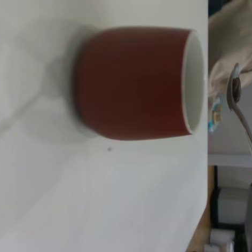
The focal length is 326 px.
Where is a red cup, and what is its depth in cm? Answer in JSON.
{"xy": [138, 82], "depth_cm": 22.4}
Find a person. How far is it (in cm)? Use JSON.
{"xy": [250, 47], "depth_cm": 95.3}
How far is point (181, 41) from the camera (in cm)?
22.5
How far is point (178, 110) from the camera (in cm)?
22.2
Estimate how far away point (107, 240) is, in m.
0.32
